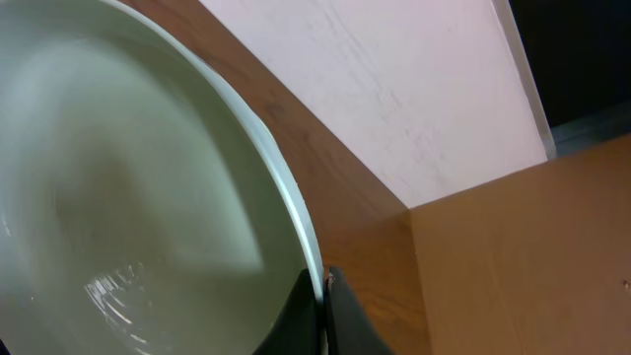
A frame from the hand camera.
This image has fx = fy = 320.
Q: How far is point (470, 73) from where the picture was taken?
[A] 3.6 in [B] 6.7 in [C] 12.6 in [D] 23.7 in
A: D
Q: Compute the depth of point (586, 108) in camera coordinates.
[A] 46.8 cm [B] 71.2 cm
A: B
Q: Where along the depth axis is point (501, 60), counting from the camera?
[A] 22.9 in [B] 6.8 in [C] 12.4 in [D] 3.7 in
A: A
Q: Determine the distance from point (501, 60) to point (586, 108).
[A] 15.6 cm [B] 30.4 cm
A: B
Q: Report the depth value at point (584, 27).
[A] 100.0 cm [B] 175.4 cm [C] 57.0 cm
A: C
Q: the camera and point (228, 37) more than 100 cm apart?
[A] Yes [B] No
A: B
